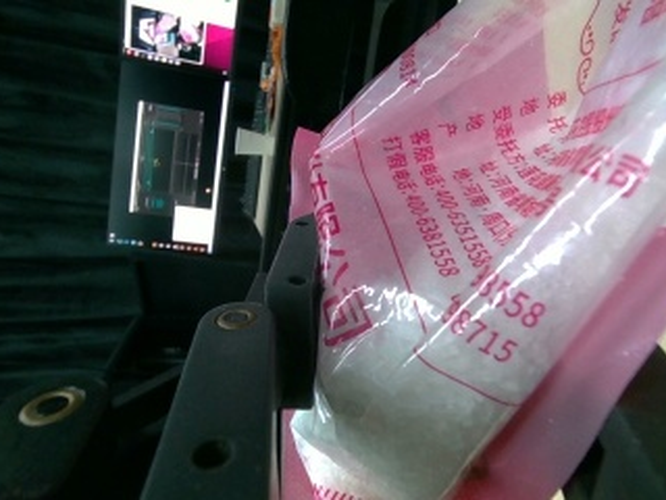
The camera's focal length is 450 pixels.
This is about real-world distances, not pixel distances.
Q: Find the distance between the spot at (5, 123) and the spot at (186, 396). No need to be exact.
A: about 2.1 meters
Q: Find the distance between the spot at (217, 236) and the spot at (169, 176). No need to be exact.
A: about 0.3 meters
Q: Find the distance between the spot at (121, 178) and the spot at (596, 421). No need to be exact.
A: about 1.8 meters
